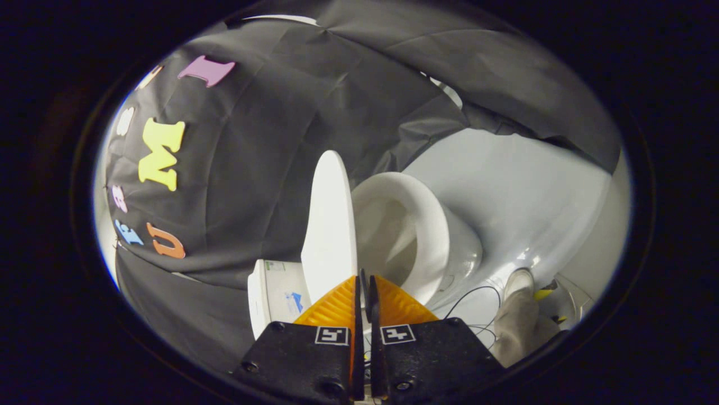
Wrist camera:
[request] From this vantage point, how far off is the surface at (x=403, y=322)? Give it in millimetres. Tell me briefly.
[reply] From where the picture was taken, the surface at (x=403, y=322) is about 75 mm away.
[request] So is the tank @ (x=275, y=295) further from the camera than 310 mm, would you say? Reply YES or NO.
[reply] YES
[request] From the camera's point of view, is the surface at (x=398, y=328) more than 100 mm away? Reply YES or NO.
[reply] NO
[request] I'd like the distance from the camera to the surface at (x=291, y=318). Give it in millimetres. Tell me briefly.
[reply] The distance from the camera to the surface at (x=291, y=318) is 377 mm.
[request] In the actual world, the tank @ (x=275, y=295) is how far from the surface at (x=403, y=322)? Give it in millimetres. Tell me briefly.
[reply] A string stretched from the tank @ (x=275, y=295) to the surface at (x=403, y=322) would measure 508 mm.
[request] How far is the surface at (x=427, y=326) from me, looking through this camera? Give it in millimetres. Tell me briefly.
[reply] From where the picture was taken, the surface at (x=427, y=326) is about 62 mm away.
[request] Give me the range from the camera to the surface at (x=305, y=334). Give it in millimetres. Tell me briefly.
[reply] The surface at (x=305, y=334) has a depth from the camera of 57 mm.
